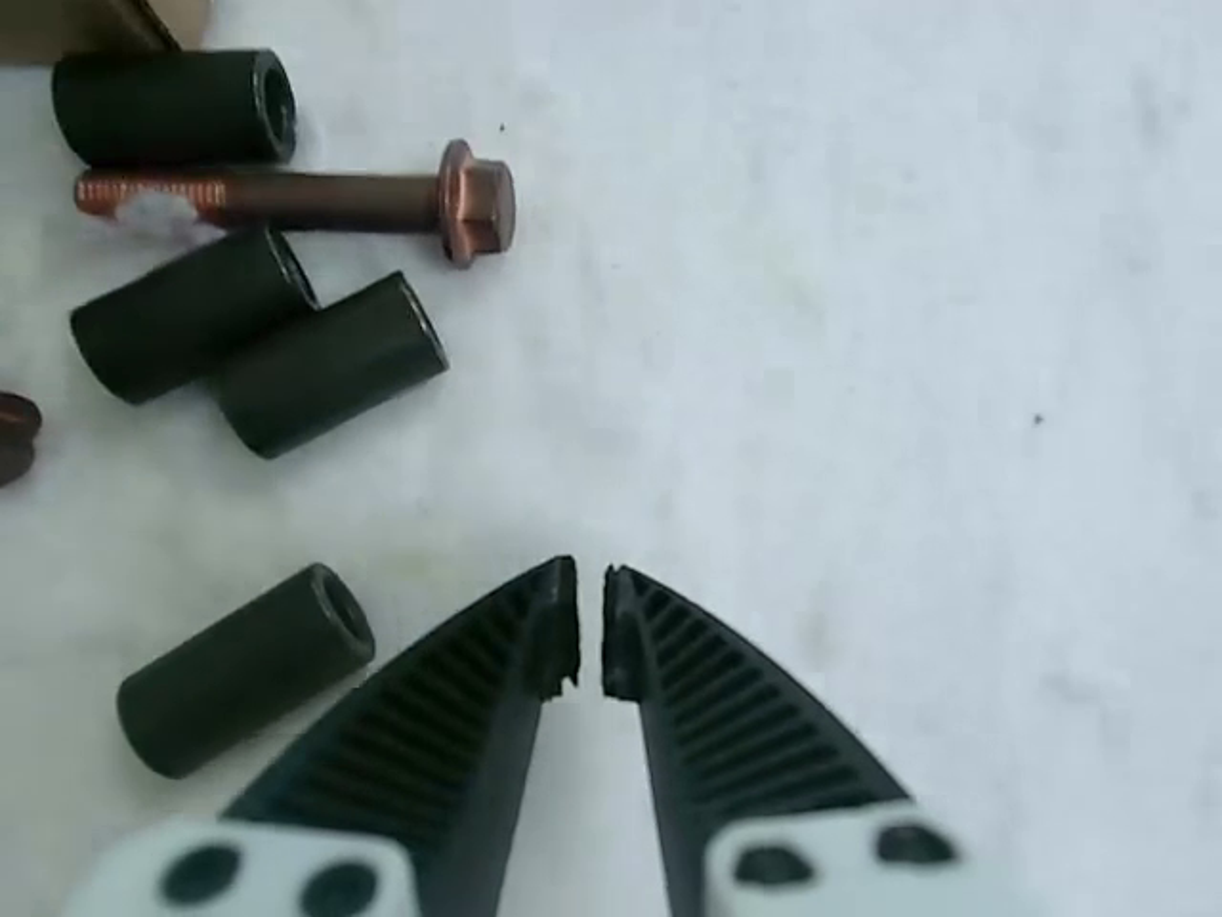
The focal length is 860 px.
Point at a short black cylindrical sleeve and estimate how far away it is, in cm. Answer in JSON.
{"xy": [245, 669], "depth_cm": 13.1}
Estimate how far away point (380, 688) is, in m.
0.099
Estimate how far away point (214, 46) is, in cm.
16.0
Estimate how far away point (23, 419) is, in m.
0.141
